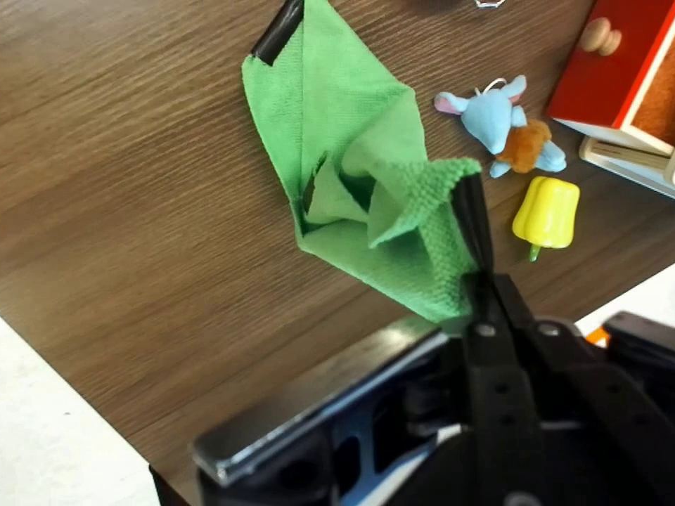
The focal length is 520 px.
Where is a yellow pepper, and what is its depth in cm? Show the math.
Pixel: (545, 218)
Opposite edges: (539, 251), (552, 177)
Size in pixels = sqrt((552 - 539)^2 + (251 - 177)^2) = 75 px
Actual size ≈ 6.1 cm
Distance from the camera = focal length * actual size / size in pixels = 520 * 6.1 / 75 = 42.3 cm
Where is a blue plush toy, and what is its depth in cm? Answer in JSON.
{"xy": [514, 135], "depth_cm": 39.1}
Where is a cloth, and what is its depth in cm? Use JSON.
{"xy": [332, 107], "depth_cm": 35.3}
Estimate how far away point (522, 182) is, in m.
0.435
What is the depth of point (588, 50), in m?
0.367
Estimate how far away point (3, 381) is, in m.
1.084
